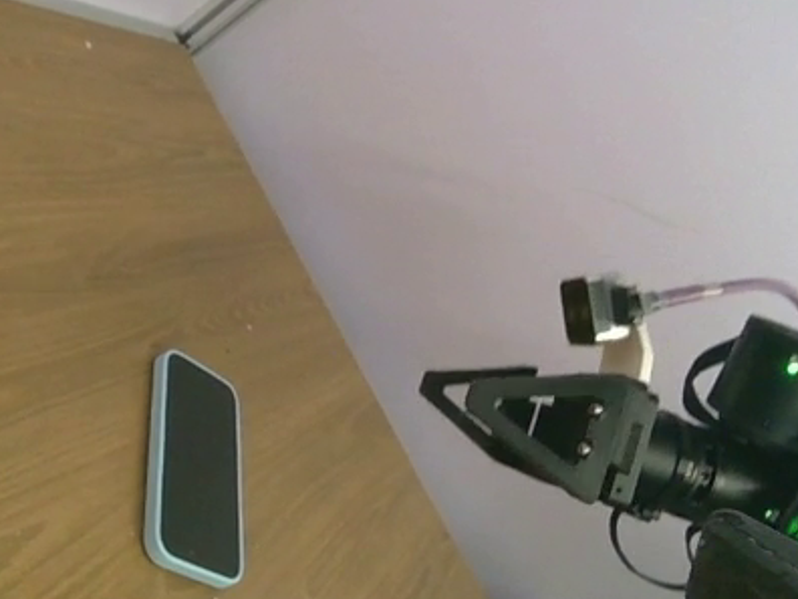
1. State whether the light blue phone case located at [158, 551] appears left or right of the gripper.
Left.
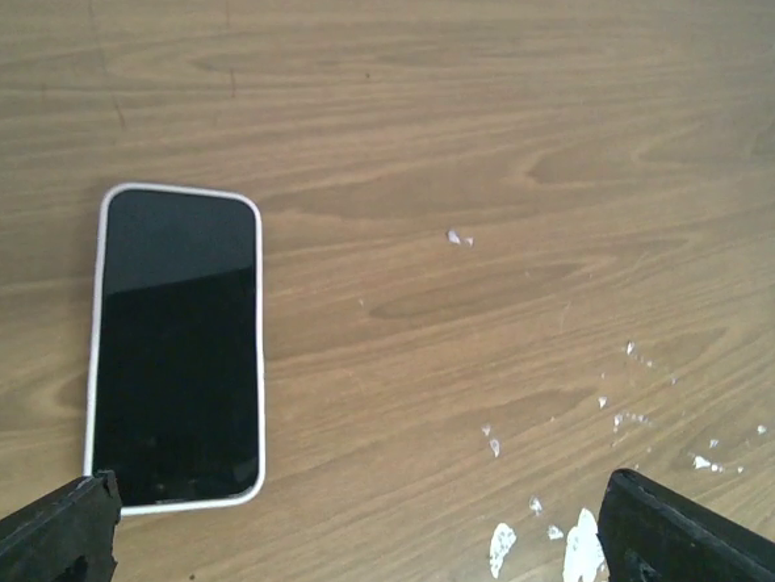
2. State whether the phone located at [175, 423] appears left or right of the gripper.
Left.
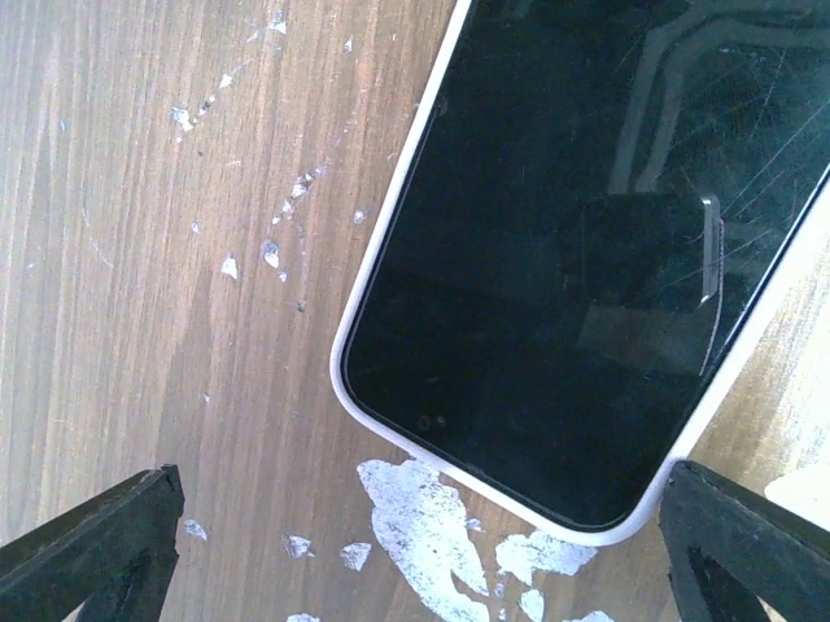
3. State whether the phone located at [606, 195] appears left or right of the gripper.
Right.
